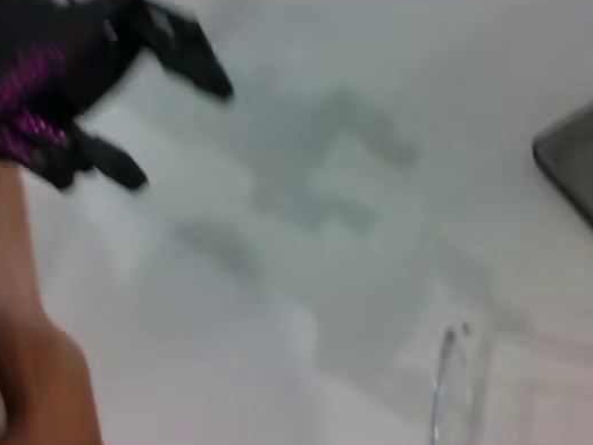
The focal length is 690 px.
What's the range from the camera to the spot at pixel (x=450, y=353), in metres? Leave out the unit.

0.334

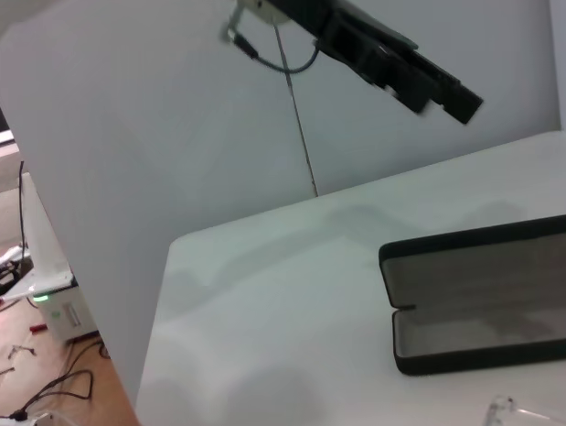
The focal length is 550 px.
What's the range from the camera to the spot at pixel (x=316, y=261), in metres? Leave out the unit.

0.600

